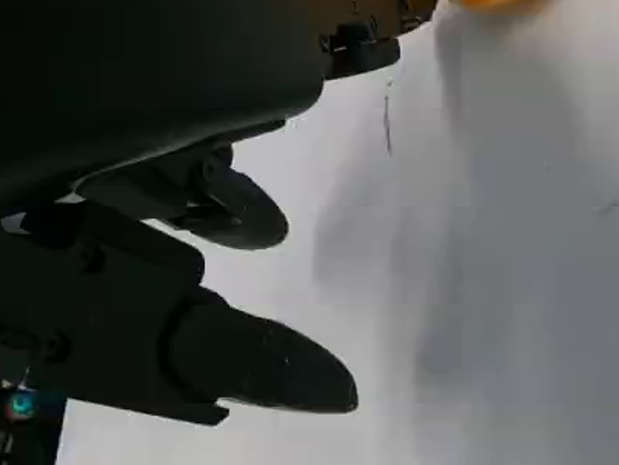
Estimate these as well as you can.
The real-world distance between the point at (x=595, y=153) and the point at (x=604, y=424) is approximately 6 cm.
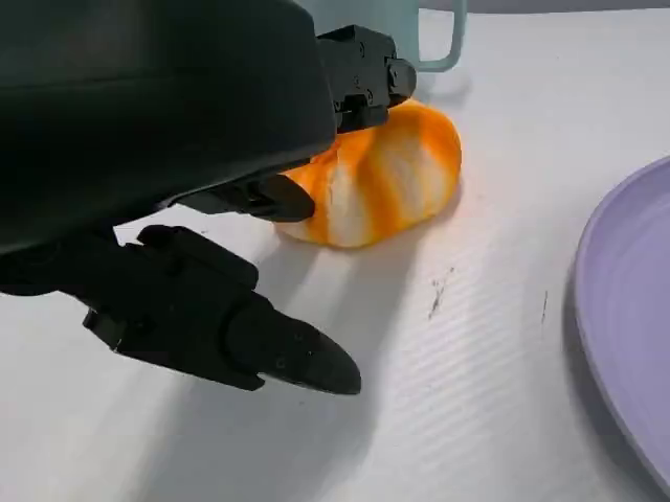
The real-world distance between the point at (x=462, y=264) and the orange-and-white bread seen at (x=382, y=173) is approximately 6 cm.
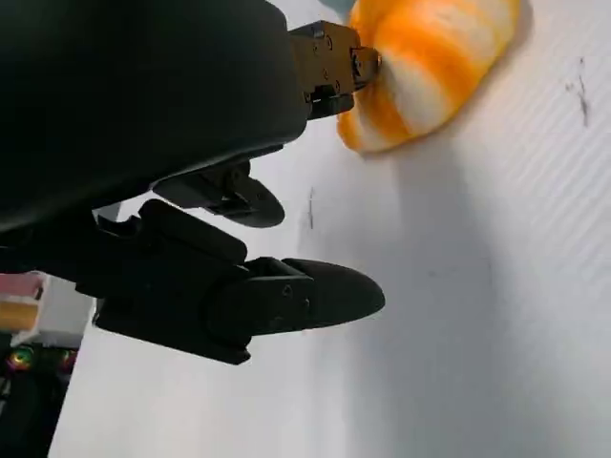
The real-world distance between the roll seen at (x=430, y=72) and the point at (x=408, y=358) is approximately 12 cm.
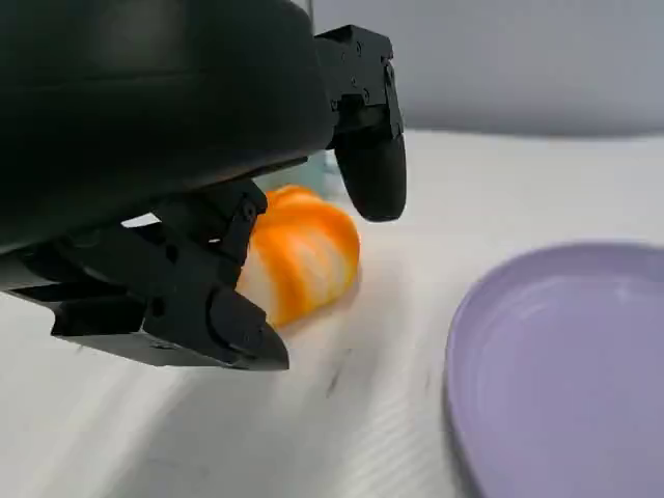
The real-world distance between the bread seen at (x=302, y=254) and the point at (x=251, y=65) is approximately 15 cm.
